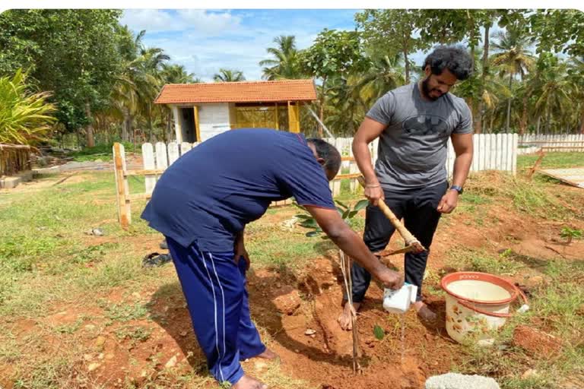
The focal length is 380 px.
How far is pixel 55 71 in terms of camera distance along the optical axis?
15.7 metres

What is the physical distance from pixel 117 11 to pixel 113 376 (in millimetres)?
18880

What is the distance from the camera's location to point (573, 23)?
4.44 metres

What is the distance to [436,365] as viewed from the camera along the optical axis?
233 centimetres

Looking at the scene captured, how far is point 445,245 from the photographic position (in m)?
4.33

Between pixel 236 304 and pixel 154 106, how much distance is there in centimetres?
3176

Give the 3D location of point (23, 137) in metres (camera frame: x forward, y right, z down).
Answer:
(10.19, -7.14, -1.51)

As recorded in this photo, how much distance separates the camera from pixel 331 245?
406cm

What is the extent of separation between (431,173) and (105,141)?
41.3 meters

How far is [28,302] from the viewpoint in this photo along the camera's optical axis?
277 centimetres

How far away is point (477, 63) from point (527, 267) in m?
19.1

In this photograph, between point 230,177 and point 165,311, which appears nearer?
point 230,177

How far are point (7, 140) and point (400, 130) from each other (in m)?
10.7

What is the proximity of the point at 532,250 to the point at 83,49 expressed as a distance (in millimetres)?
17216

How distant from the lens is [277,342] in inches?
103

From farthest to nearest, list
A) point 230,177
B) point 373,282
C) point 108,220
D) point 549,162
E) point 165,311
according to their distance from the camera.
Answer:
point 549,162, point 108,220, point 373,282, point 165,311, point 230,177

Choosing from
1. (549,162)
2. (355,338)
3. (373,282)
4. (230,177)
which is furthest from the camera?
(549,162)

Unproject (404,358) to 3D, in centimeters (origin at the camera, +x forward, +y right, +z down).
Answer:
(241, 71, 104)

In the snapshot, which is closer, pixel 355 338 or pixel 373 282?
pixel 355 338

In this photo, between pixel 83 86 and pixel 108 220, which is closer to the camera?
pixel 108 220

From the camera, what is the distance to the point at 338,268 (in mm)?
3619

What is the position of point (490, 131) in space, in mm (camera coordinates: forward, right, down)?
(35781, 18605, -5941)

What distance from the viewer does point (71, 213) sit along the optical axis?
6.18 meters
